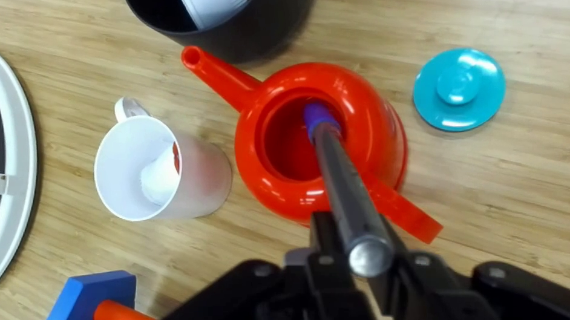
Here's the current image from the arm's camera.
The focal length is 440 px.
To find the white cup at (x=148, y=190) in the image after spotting the red kettle, should I look left or right?
A: right
B: left
Answer: B
Viewed from the camera, which direction does the white cup move if it trades places with the red kettle: right or left?
A: left
B: right
Answer: B
